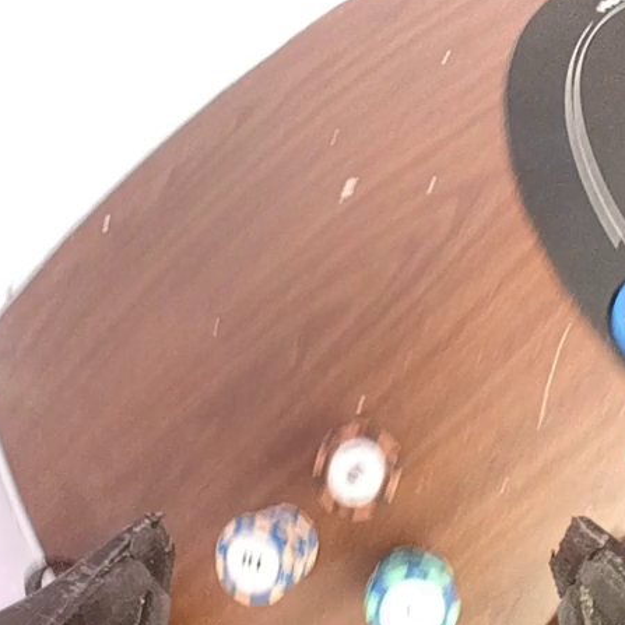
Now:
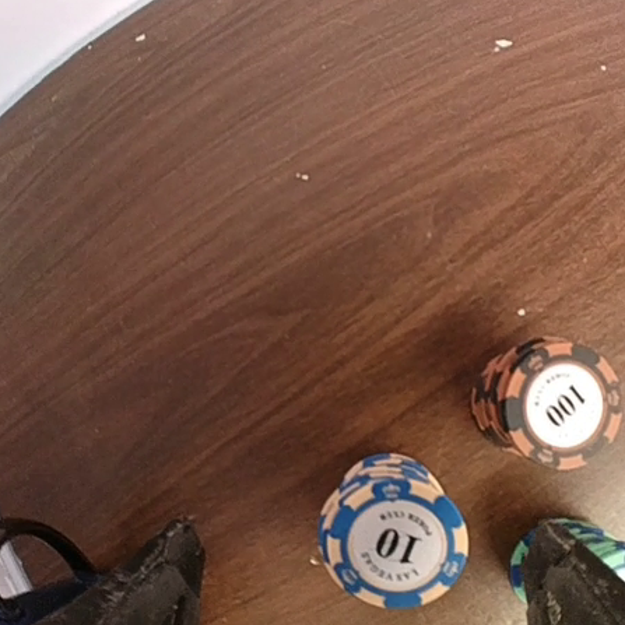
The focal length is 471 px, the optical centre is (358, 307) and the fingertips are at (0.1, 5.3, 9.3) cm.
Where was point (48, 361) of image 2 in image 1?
[74, 463]
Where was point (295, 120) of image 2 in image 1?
[207, 282]
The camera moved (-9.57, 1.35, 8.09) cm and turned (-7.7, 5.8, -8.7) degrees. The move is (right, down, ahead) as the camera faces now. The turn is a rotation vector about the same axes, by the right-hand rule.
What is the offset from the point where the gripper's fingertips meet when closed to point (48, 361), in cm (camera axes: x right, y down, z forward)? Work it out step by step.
Match in image 1: (74, 463)
Lens distortion: too large to triangulate
Estimated depth: about 19.9 cm
Right of the camera: about -15.4 cm
Down from the camera: about 2.7 cm
From the fingertips = (right, down, depth) - fingertips = (-15.4, 2.7, 19.9) - (0.1, 5.3, 9.3) = (-15.5, -2.6, 10.6) cm
Would closing now pinch that exact spot? no
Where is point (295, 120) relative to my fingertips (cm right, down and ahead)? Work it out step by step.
Match in image 1: (207, 282)
Lens distortion: small
Without the rotation = (207, 282) rotated by (7.7, -5.8, 8.7) degrees = (160, 188)
Parallax in x = 160 - 295 = -135 px
Pixels from centre = 160 - 358 = -198 px
Depth = (focal length * move right - pixels from centre * move ahead) / parallax = (471 * (-9.57) - (-198) * 8.09) / (-135) = (-4507.47 - (-1601.82)) / (-135) = -2905.65 / (-135) = 21.5 cm
Right of the camera: about -3.0 cm
Down from the camera: about -9.1 cm
From the fingertips = (right, down, depth) - fingertips = (-3.0, -9.1, 21.5) - (0.1, 5.3, 9.3) = (-3.1, -14.4, 12.2) cm
Would closing now pinch that exact spot? no
